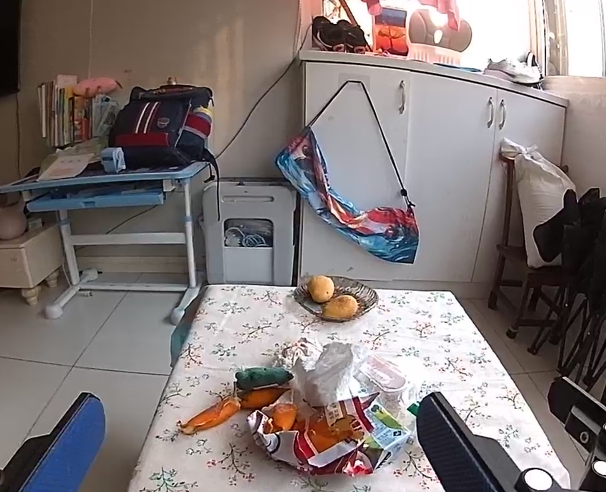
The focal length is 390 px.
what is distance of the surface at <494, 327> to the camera About 1465 millimetres.
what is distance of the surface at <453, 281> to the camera About 1669 millimetres.
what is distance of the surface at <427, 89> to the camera About 1384 millimetres.
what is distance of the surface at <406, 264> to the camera About 1626 millimetres.
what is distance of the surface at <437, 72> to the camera About 1357 millimetres.
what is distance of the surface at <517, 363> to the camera About 1240 millimetres.
